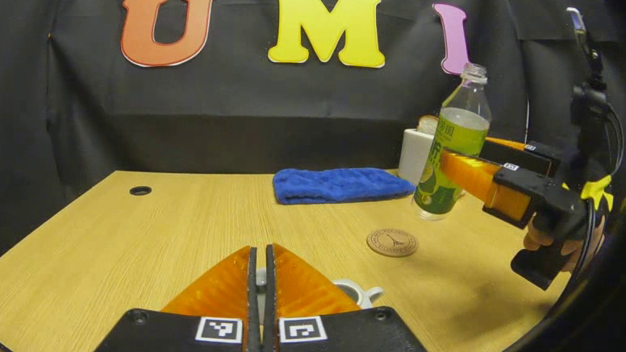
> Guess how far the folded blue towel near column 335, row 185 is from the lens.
~22.8 in.
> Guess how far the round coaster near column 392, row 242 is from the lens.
~15.7 in.
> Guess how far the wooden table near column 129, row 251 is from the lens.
~11.3 in.
